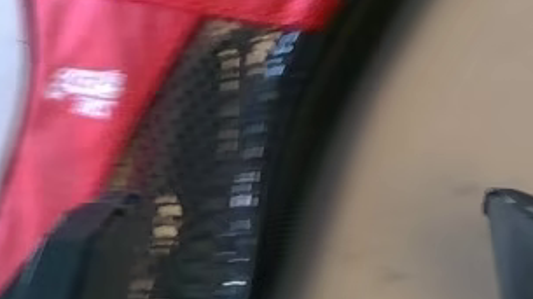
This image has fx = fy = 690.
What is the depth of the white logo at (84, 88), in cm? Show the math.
True span: about 1.5 cm
Opposite edges: (83, 114), (85, 70)
Apparent span = sqrt((85 - 83)^2 + (114 - 70)^2) = 44 px
Depth = focal length * true span / apparent span = 690 * 1.5 / 44 = 23.5 cm
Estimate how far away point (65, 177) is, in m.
0.234
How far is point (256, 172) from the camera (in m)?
0.197
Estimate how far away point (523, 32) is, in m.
0.181
